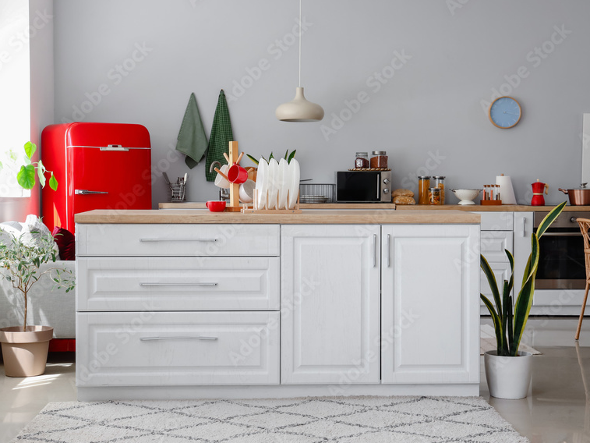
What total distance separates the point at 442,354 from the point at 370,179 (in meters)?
2.86

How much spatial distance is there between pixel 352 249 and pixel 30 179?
8.14ft

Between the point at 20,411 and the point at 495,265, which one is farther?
the point at 495,265

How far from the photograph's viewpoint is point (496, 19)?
6.01 metres

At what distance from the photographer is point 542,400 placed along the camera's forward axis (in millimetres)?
3061

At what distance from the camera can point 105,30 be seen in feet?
19.3

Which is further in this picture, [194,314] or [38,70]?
[38,70]

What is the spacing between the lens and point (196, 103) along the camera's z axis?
5915 millimetres

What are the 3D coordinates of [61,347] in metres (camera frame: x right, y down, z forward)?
(-1.37, 0.74, 3.90)

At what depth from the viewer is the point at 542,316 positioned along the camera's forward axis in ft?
18.0

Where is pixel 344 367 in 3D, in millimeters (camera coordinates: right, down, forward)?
(226, 660, 2984)

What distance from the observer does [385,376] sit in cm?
300

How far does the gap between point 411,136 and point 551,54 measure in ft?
4.92

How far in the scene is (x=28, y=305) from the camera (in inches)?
150

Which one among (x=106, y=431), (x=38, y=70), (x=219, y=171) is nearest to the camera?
(x=106, y=431)

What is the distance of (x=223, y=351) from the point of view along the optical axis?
9.73 feet

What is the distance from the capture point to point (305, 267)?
2977 mm

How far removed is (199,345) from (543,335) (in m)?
2.78

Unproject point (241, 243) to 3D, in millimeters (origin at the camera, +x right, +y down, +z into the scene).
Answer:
(-241, 100, 2980)

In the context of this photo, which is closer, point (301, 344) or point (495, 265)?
point (301, 344)

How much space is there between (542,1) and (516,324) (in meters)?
4.06

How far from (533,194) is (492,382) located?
125 inches

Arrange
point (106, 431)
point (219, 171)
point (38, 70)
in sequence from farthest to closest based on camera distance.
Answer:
point (38, 70)
point (219, 171)
point (106, 431)
